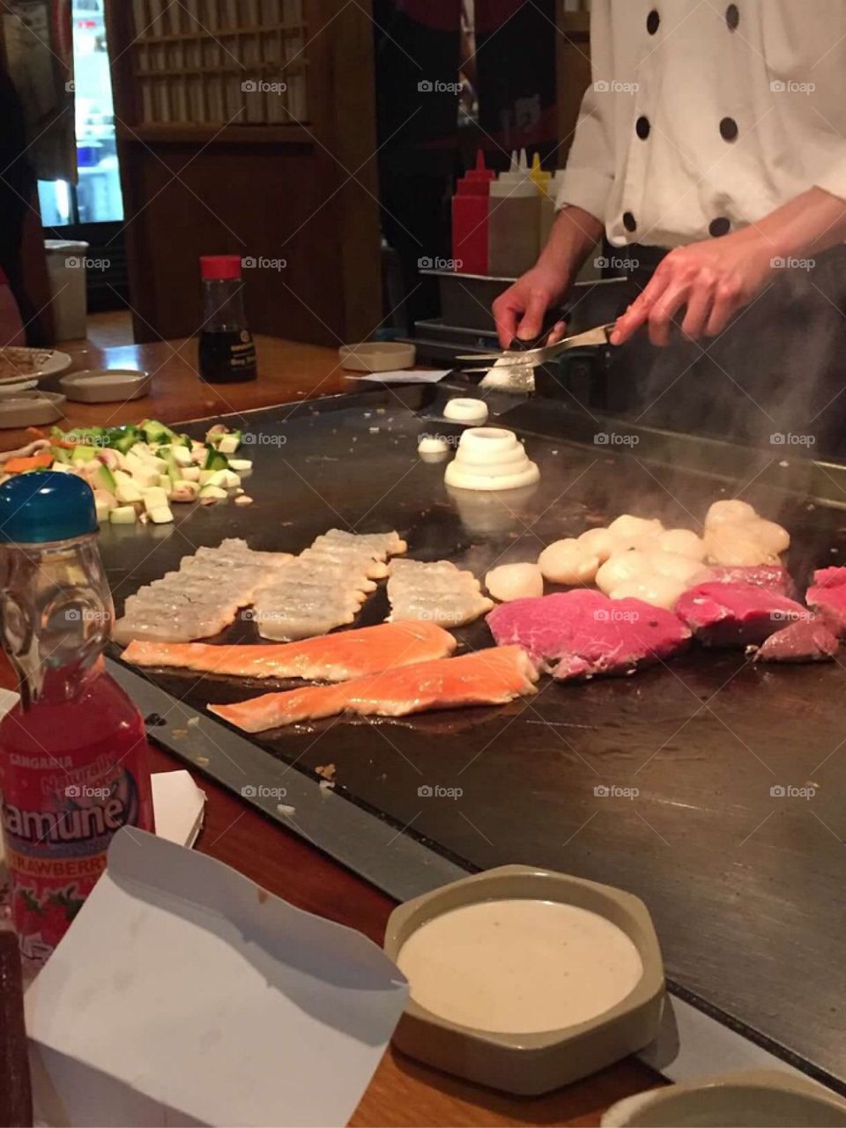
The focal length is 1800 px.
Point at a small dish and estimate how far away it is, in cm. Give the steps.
Position in the image: (547, 1046)
Edges: (410, 998), (663, 980)
Apparent size = √((663 - 410)² + (998 - 980)²) = 254 px
Actual size ≈ 10.6 cm
Distance from the camera = focal length × actual size / apparent size = 1800 × 10.6 / 254 = 75.1 cm
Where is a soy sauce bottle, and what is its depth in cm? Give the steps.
Position in the image: (225, 324)
Edges: (218, 255), (229, 382)
Apparent size = √((229 - 218)² + (382 - 255)²) = 127 px
Actual size ≈ 12.8 cm
Distance from the camera = focal length × actual size / apparent size = 1800 × 12.8 / 127 = 181.4 cm
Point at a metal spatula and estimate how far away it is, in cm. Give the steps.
Position in the image: (538, 351)
Edges: (462, 370), (611, 331)
Apparent size = √((611 - 462)² + (370 - 331)²) = 154 px
Actual size ≈ 13.5 cm
Distance from the camera = focal length × actual size / apparent size = 1800 × 13.5 / 154 = 157.8 cm
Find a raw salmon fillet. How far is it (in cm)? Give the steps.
Position in the image: (306, 655)
Edges: (128, 661), (455, 645)
Apparent size = √((455 - 128)² + (661 - 645)²) = 327 px
Actual size ≈ 20.0 cm
Distance from the camera = focal length × actual size / apparent size = 1800 × 20.0 / 327 = 110.1 cm
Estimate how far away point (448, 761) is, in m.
0.982
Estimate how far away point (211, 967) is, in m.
0.723
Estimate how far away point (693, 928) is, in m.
0.839
